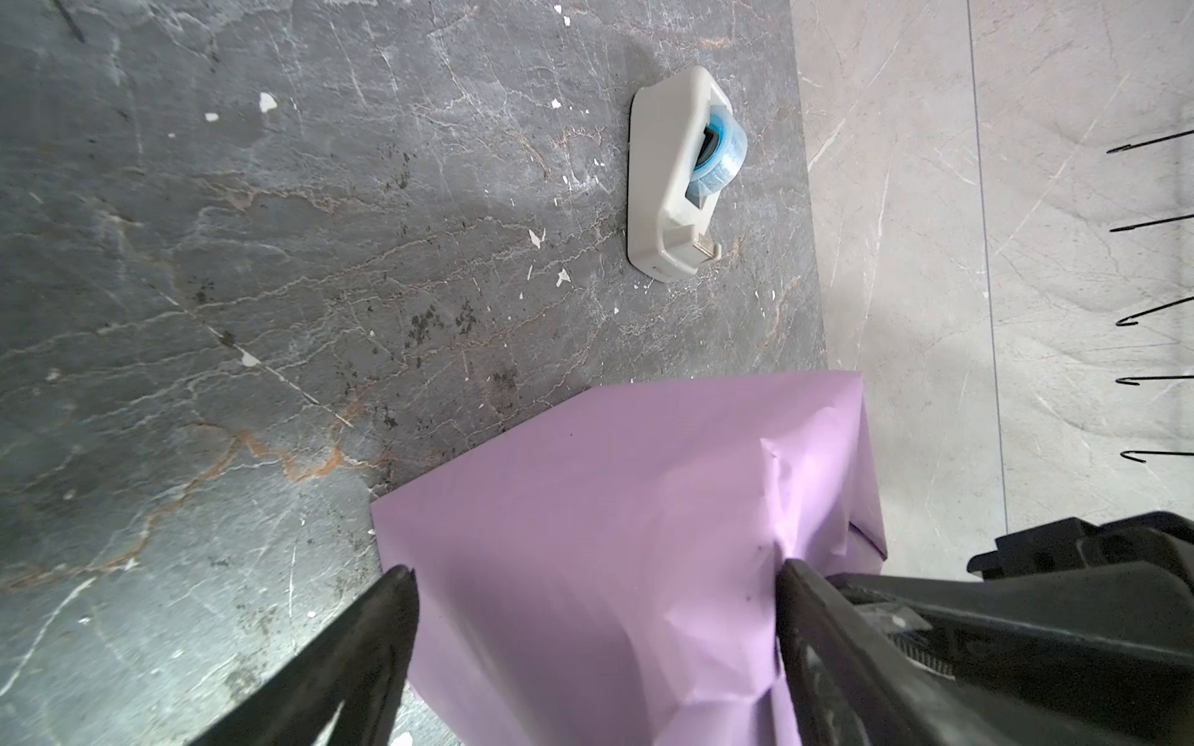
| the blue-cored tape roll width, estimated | 27 millimeters |
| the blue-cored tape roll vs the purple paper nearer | the purple paper |
